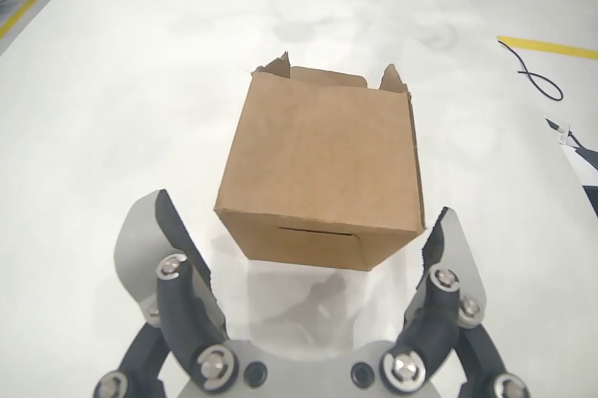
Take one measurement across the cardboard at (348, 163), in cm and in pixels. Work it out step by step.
Actual span ≈ 8.2 cm
Opposite edges: (230, 152), (418, 171)
Apparent span = √((418 - 230)² + (171 - 152)²) = 189 px
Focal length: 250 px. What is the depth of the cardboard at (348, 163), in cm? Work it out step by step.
Distance = focal length · actual span / apparent span = 250 · 8.2 / 189 = 10.8 cm
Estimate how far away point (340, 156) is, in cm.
11.0
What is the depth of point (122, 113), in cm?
21.3
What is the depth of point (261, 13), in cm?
29.5
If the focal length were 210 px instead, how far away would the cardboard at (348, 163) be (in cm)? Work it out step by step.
Distance = focal length · actual span / apparent span = 210 · 8.2 / 189 = 9.1 cm
